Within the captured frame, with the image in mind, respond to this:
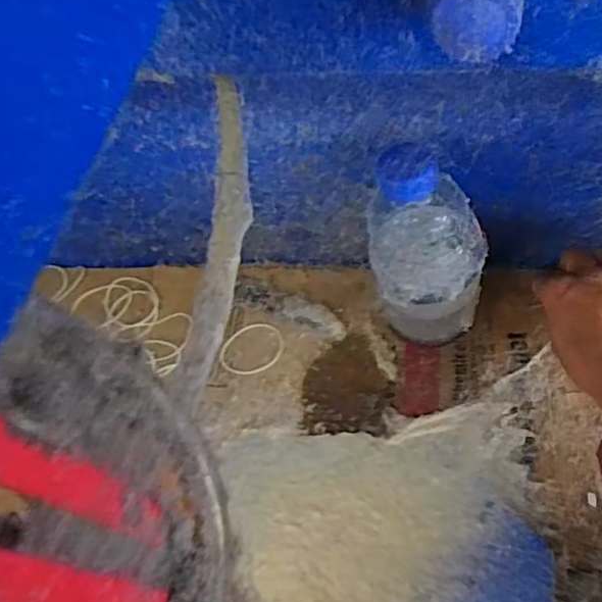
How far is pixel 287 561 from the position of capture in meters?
0.42

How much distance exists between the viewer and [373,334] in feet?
1.67

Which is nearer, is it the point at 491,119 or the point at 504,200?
the point at 491,119

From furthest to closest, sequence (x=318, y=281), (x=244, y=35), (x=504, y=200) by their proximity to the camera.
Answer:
(x=318, y=281)
(x=504, y=200)
(x=244, y=35)

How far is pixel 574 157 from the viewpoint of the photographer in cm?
39.1

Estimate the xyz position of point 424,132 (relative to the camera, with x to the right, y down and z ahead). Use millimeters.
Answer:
(90, -120, 396)

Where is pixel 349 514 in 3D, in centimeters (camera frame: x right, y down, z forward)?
(4.0, 14.7, 43.2)

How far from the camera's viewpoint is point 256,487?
1.505ft

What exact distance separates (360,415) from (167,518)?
1.096ft

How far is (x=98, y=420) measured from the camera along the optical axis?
0.14 metres

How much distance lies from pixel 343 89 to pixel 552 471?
309 millimetres

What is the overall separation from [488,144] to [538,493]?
0.25m

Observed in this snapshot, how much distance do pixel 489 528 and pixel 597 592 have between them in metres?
0.08

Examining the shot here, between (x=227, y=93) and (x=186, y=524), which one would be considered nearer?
(x=186, y=524)

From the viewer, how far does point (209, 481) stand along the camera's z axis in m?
0.16

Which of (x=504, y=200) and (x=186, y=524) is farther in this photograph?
(x=504, y=200)

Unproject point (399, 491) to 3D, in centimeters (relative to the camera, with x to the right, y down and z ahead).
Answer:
(7.6, 13.4, 43.1)

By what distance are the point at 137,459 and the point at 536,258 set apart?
42.9 centimetres

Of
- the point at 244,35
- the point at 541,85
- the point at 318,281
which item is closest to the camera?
the point at 244,35

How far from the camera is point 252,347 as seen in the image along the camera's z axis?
0.53 m

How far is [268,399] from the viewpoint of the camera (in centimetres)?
50.1

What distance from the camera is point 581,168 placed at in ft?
1.31

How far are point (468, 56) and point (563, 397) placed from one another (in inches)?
13.73
